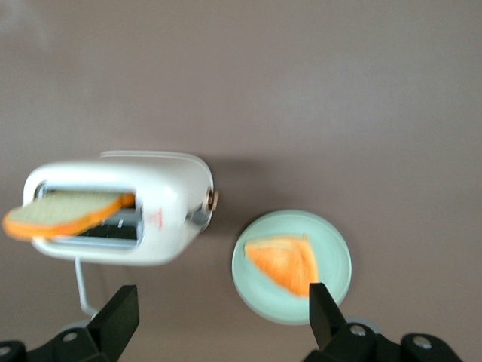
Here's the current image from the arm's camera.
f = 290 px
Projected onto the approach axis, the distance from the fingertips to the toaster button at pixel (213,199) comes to 0.310 meters.
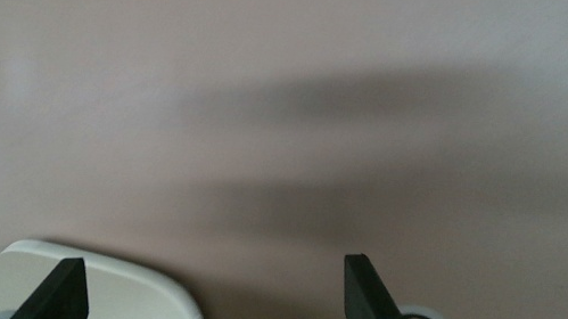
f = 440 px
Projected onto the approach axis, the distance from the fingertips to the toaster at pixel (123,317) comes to 0.124 meters.
